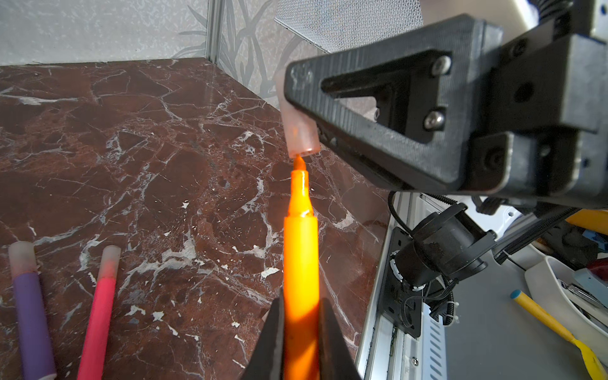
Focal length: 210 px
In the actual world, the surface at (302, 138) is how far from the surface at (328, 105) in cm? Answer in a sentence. I get 1.7 cm.
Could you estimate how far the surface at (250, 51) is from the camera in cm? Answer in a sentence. The camera is 67.9 cm from the surface at (250, 51).
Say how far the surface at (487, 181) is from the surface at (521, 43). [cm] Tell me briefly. Close to 5.3 cm.
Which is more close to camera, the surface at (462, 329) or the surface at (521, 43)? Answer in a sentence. The surface at (521, 43) is in front.
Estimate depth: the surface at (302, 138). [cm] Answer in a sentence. It's 9.5 cm away.
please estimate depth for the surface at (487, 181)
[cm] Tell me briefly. Roughly 7.7 cm.
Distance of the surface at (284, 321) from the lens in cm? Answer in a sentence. The depth is 7.8 cm.
